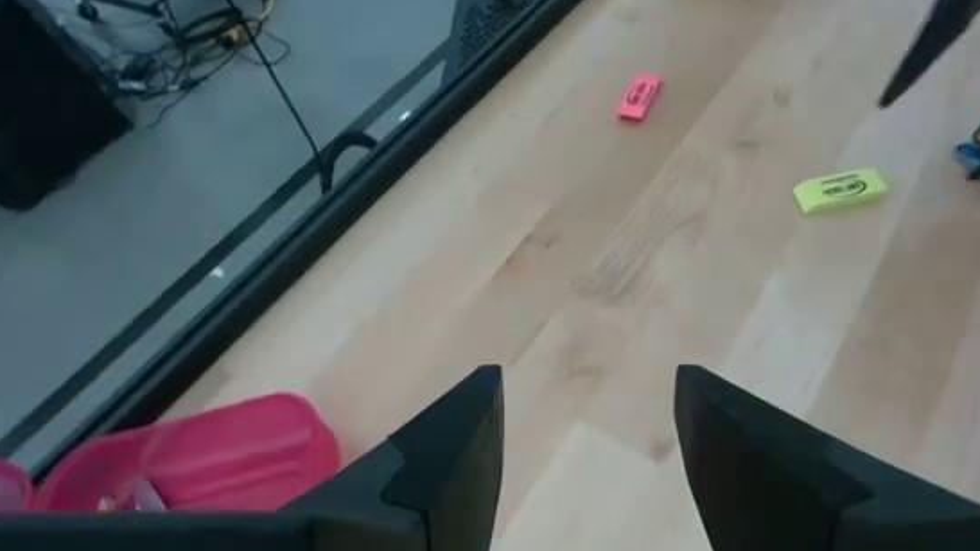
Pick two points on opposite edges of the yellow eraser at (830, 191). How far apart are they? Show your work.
Actual span ≈ 5.1 cm
Edge pixels: (797, 198), (883, 181)
Apparent span = √((883 − 797)² + (198 − 181)²) = 88 px
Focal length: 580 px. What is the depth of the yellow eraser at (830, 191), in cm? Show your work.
Distance from the camera = focal length × actual span / apparent span = 580 × 5.1 / 88 = 33.6 cm
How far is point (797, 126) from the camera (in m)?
0.384
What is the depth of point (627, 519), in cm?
26.3
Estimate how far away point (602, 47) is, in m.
0.466
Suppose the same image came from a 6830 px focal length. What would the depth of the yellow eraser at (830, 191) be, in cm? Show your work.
Distance from the camera = focal length × actual span / apparent span = 6830 × 5.1 / 88 = 395.8 cm
